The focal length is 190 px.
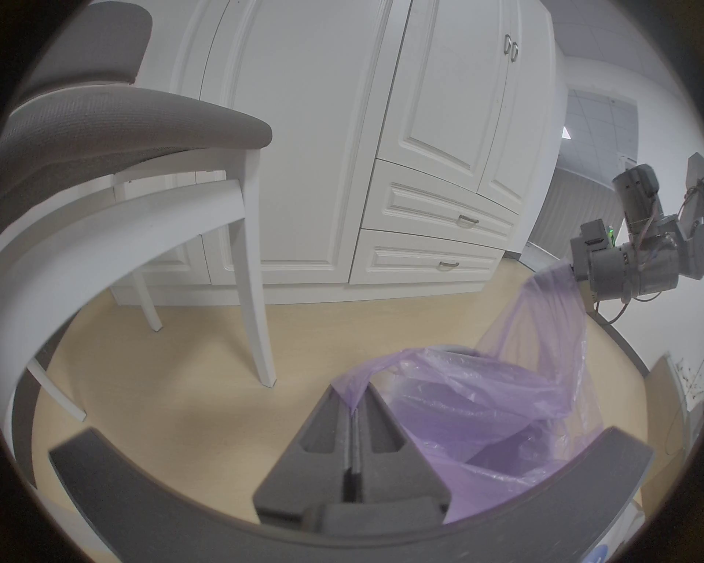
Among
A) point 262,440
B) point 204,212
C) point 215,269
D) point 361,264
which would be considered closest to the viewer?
point 204,212

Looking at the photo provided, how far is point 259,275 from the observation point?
0.748 ft

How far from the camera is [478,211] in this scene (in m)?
0.590

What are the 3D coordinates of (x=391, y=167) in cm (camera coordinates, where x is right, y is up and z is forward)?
(9.8, 28.8, 42.6)

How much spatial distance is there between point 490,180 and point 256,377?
91.9cm

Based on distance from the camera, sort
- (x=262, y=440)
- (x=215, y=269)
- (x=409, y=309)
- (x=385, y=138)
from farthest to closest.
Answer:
1. (x=409, y=309)
2. (x=215, y=269)
3. (x=385, y=138)
4. (x=262, y=440)

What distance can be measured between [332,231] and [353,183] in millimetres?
131

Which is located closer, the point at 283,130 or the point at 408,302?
the point at 283,130

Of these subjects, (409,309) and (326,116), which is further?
(409,309)

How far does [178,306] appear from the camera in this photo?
45.6 centimetres

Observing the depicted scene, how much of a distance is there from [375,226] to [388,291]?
266 mm

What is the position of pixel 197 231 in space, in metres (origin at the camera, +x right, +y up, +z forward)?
(-0.116, 0.039, 0.116)

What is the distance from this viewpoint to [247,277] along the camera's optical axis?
0.689ft

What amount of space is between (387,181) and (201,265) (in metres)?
0.525

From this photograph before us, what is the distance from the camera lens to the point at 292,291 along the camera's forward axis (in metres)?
0.558

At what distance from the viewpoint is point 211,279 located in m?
0.443

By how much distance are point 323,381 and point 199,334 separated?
34.8 cm

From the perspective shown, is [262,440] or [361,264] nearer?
[262,440]

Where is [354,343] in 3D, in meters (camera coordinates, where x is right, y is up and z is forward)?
(0.005, -0.166, 0.507)

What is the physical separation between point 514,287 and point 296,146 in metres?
1.573

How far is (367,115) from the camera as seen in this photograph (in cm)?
33.8

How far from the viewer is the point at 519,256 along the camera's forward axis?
1.944 meters

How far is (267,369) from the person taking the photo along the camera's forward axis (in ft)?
1.043
